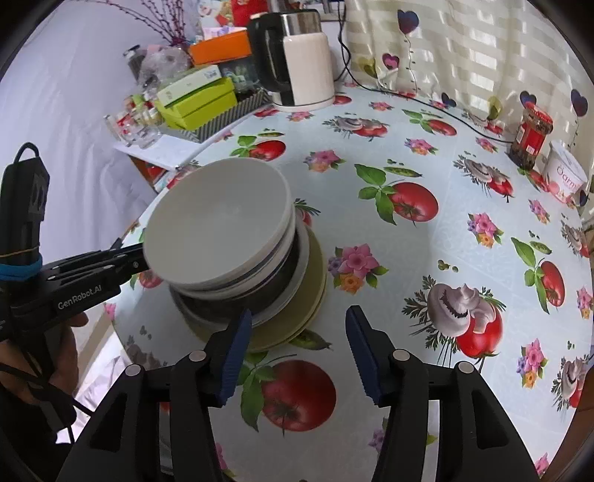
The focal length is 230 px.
Query: The table near (427, 259) — depth (inches)?
Result: 8.3 inches
Query: please estimate depth for the wide olive plate near (316, 296)
(Unit: inches)
Result: 7.2 inches
Query: Which sits closer to the camera, the kettle near (304, 62) or the dark bowl near (274, 286), in this frame?
Result: the dark bowl
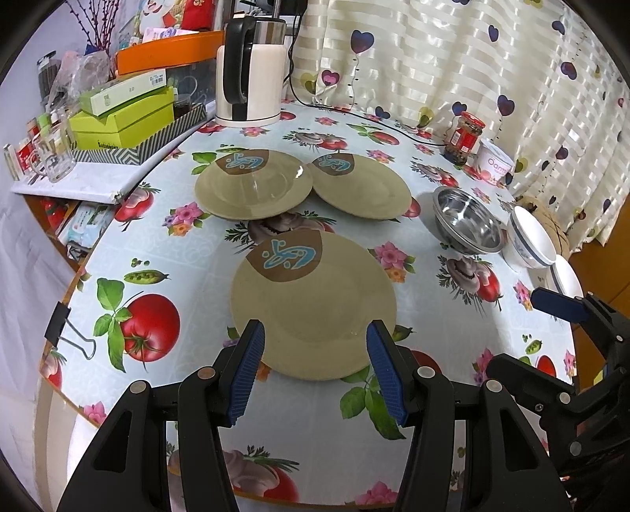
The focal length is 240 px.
Query: The spot at pixel (355, 264) — depth (inches)?
Result: 9.5 inches
Query: please estimate depth for the steel bowl near (467, 221)
(Unit: inches)
Result: 12.5 inches
Query: Which sits closer to the camera, the tub near (494, 162) or the spot at pixel (165, 87), in this frame?
Result: the spot at pixel (165, 87)
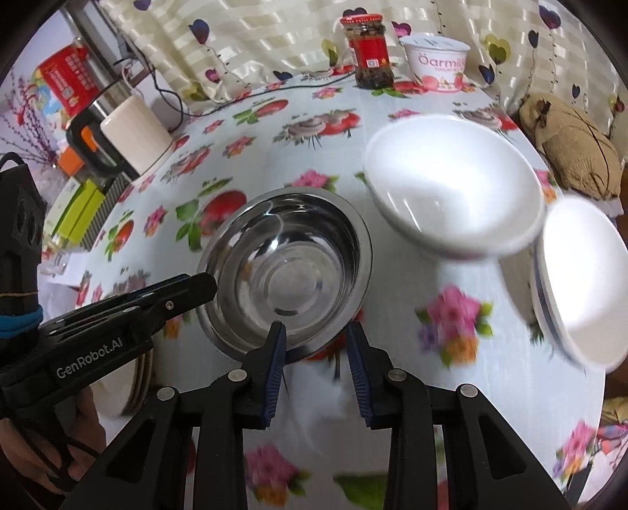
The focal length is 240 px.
Query: The steel bowl near (289, 271) — depth (inches)?
Result: 6.9 inches
Query: please estimate depth for the spot at pixel (250, 326)
(Unit: inches)
Result: 6.4 inches
Query: Which sits closer to the camera, the spot at pixel (222, 135) or the spot at pixel (127, 295), in this frame?
Result: the spot at pixel (127, 295)
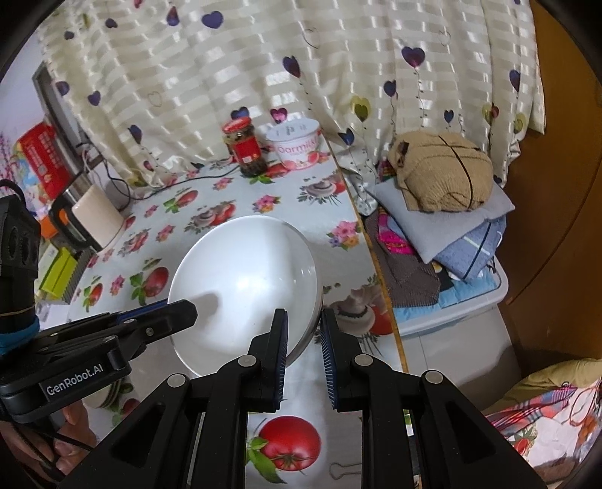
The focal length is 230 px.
Query: The spot at pixel (198, 383) — depth (inches)?
Result: 2.7 inches
Query: please estimate depth for the spot at pixel (227, 184)
(Unit: inches)
Result: 20.3 inches
Query: Which sits closer to the camera, the spot at pixel (199, 384) or the spot at pixel (224, 264), in this frame?
Result: the spot at pixel (199, 384)
